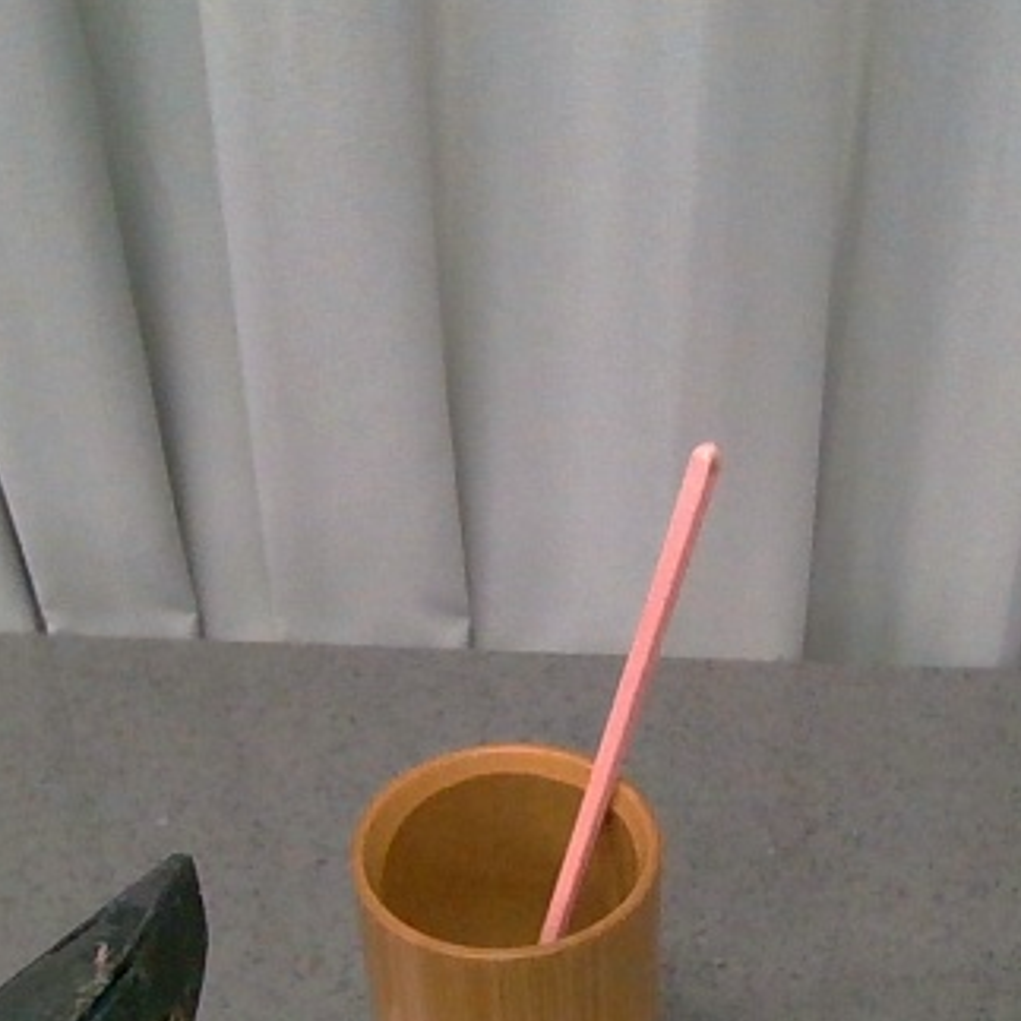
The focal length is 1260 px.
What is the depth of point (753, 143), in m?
0.512
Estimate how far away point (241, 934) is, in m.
0.475
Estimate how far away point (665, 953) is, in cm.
46.8
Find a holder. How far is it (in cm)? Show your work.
Pixel: (510, 1009)
Edge pixels: (374, 1005), (655, 1005)
Span in pixels = 655 - 374 = 281 px
Real span ≈ 7.4 cm
Depth = focal length * real span / span in pixels = 1260 * 7.4 / 281 = 33.2 cm
